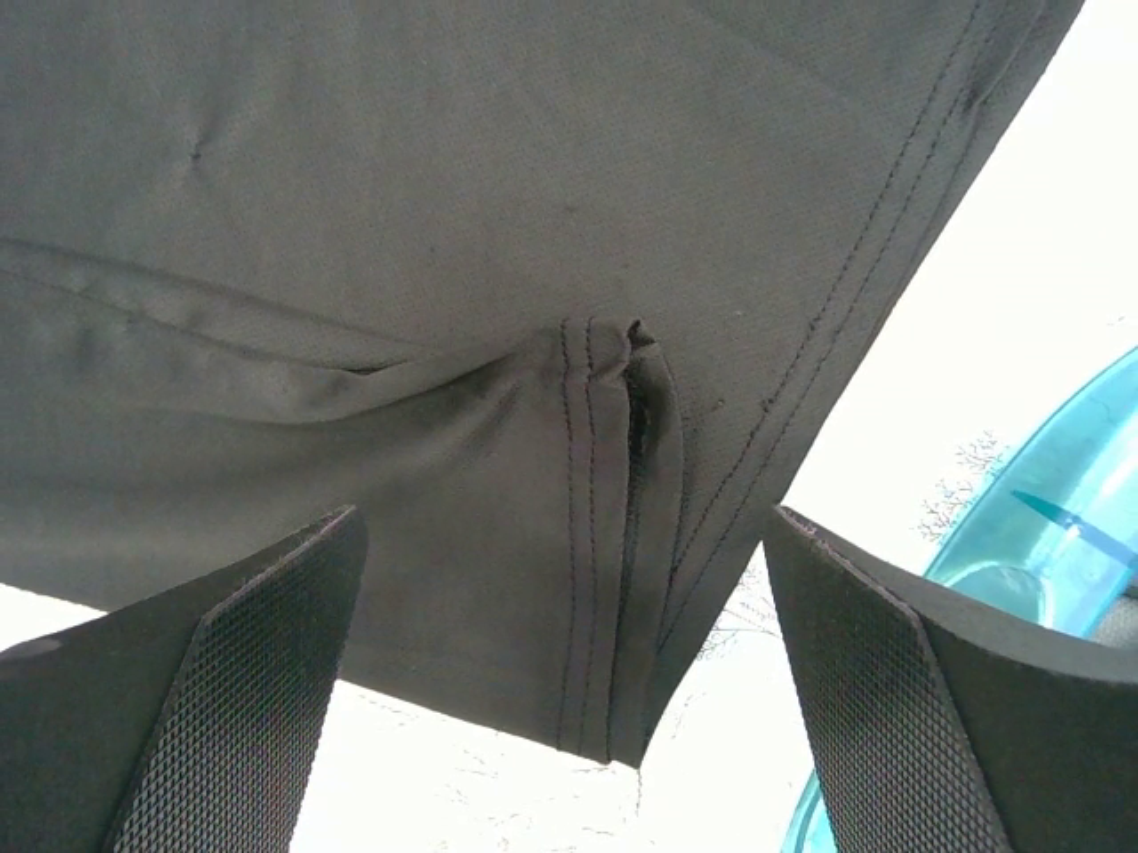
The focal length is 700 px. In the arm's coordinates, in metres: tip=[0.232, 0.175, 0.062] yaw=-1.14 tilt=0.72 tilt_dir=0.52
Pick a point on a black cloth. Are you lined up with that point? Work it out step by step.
Black cloth: pixel (530, 279)
Where the gripper would land if lowered straight down: (578, 476)
Offset right in the picture ≈ -0.014 m
Offset up in the picture ≈ 0.054 m
Picture right, in the arm's axes = (cos(yaw), sin(yaw)) = (cos(-1.14), sin(-1.14)) = (0.418, -0.909)
Picture up, in the arm's axes = (-sin(yaw), cos(yaw)) = (0.909, 0.418)
Move = offset right × picture right + offset up × picture up = -0.014 × (0.418, -0.909) + 0.054 × (0.909, 0.418) = (0.043, 0.035) m
Target = tip + move = (0.232, 0.175) + (0.043, 0.035) = (0.275, 0.210) m
Length of the move = √(0.043² + 0.035²) = 0.055 m
Lined up (within 0.02 m)? 0.055 ≥ 0.02, so no
